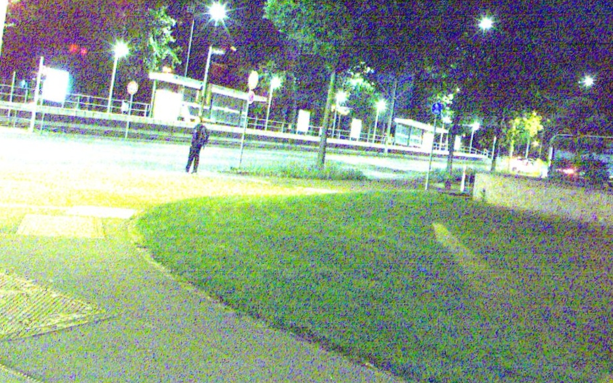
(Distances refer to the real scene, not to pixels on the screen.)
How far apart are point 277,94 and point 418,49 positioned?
48779 mm

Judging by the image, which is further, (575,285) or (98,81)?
(98,81)

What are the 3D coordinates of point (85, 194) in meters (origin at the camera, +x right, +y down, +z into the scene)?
(-3.76, 0.05, 11.11)

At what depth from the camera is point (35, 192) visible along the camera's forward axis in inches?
425

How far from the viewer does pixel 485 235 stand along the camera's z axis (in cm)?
678

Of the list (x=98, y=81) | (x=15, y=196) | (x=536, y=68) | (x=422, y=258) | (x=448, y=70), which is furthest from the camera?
(x=98, y=81)

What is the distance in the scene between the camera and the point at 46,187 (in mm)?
11536

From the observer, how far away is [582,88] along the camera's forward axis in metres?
70.3

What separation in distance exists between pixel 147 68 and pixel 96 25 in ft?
17.7

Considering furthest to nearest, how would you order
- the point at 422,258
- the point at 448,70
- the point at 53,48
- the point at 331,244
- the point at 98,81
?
the point at 53,48 → the point at 98,81 → the point at 448,70 → the point at 331,244 → the point at 422,258

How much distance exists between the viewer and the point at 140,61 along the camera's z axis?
5485cm

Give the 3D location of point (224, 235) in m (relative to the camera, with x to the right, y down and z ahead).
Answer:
(-0.94, 0.47, 7.49)

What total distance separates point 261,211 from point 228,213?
464 millimetres

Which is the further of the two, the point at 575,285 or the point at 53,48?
the point at 53,48

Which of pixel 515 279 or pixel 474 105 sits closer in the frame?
pixel 515 279

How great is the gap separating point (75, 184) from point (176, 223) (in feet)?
16.3

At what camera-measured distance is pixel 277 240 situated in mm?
7008

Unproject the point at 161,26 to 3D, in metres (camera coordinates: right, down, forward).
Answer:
(-12.50, -13.73, 55.21)

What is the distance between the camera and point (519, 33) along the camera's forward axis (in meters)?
42.7

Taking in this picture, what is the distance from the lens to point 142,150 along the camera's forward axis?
27611 millimetres

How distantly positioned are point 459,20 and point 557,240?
30586 mm

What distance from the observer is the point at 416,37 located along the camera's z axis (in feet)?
78.6

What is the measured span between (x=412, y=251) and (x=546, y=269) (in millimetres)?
1238
